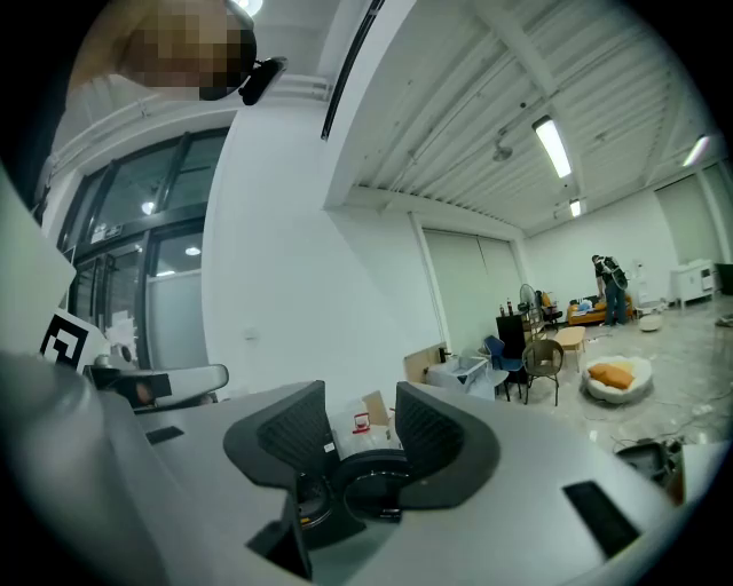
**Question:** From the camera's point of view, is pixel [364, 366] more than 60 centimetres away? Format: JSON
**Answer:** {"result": true}

